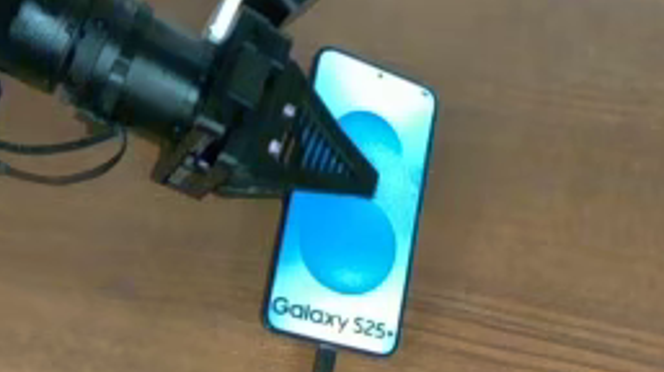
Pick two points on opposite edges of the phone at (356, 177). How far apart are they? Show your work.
True span ≈ 15.7 cm
Edge pixels: (329, 342), (375, 66)
Span in the image = √((375 − 329)² + (342 − 66)²) = 280 px
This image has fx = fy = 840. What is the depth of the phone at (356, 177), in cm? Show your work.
Depth = focal length × true span / span in the image = 840 × 15.7 / 280 = 47.1 cm
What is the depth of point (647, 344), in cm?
45.5
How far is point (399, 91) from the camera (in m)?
0.47
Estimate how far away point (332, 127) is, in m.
0.42
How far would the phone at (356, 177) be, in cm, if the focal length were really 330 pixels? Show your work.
Depth = focal length × true span / span in the image = 330 × 15.7 / 280 = 18.5 cm
